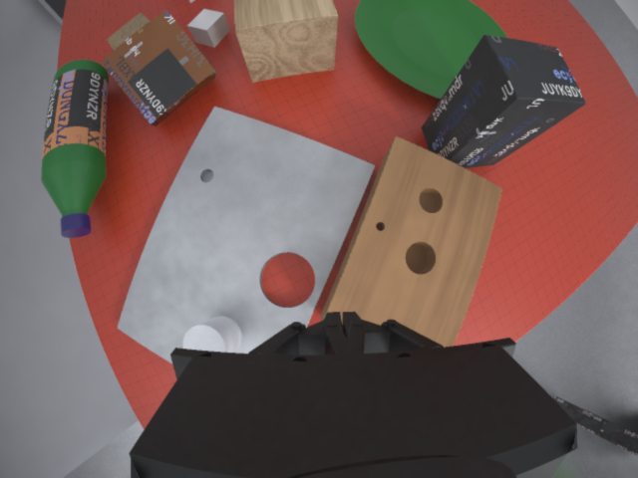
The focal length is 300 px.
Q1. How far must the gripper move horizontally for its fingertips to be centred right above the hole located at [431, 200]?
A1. Approximately 100 millimetres

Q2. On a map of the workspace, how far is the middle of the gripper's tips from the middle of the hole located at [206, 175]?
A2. Approximately 146 millimetres

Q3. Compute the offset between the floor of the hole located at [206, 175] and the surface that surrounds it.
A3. Approximately 7 millimetres

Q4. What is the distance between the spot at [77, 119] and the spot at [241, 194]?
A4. Approximately 174 millimetres

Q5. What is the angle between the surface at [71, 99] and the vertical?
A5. Approximately 59 degrees

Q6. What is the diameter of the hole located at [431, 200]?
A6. Approximately 18 millimetres

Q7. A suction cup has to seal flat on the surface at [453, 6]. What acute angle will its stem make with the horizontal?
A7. Approximately 73 degrees

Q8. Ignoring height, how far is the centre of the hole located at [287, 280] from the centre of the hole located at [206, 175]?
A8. Approximately 108 millimetres

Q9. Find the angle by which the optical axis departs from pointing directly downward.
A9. Approximately 6 degrees

